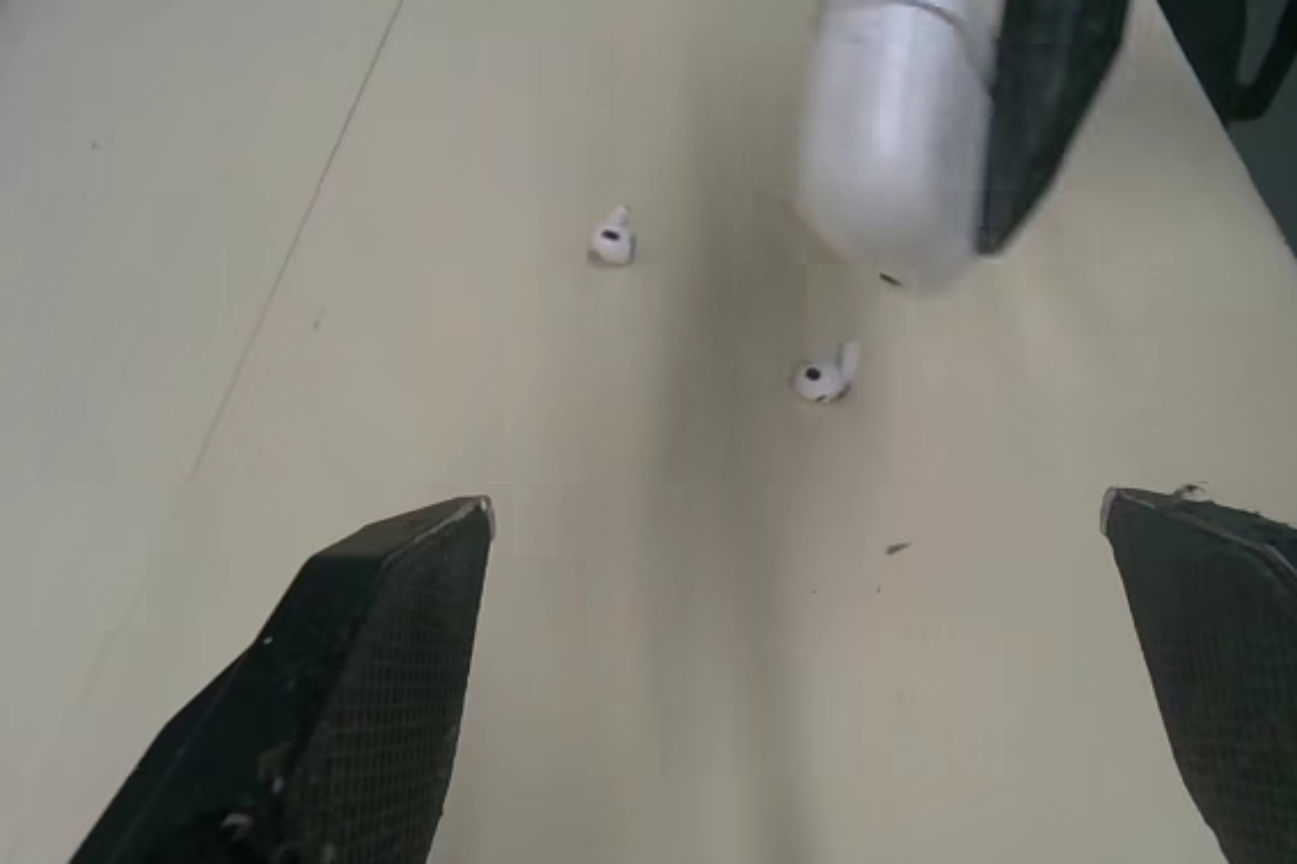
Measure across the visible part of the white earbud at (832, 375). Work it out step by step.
True size ~ 2.0 cm
Edges: (798, 392), (856, 364)
Apparent size = sqrt((856 - 798)**2 + (392 - 364)**2) = 64 px
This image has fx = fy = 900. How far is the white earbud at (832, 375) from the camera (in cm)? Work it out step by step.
Distance from the camera = focal length * true size / apparent size = 900 * 2.0 / 64 = 28.1 cm
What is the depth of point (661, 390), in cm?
27.4
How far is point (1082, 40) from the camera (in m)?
0.11
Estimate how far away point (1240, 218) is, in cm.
31.6
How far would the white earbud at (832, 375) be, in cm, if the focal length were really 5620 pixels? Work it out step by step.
Distance from the camera = focal length * true size / apparent size = 5620 * 2.0 / 64 = 175.6 cm
